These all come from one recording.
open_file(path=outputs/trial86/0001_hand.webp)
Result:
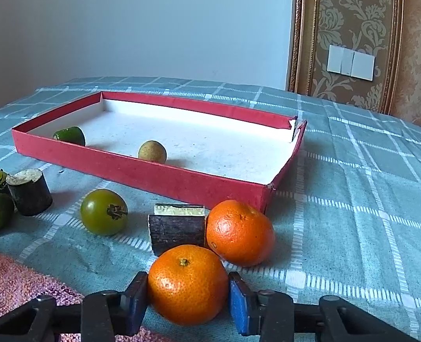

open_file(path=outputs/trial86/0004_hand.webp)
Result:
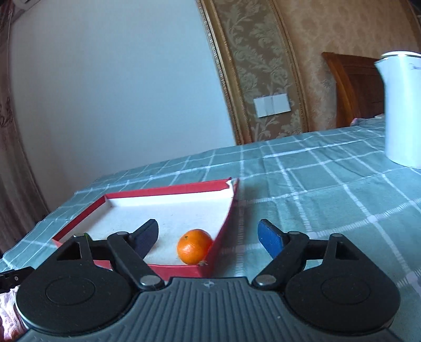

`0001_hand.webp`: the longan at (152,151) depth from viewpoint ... 276 millimetres
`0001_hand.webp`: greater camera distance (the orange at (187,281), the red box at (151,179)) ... the red box
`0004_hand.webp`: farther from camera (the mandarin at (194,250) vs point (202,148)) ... point (202,148)
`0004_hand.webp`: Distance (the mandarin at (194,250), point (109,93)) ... 916 millimetres
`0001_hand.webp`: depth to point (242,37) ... 870 millimetres
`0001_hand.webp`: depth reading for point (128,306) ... 90 millimetres
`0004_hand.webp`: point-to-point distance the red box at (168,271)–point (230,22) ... 965 millimetres
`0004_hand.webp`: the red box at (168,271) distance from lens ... 180 millimetres
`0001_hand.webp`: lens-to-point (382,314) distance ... 148 millimetres
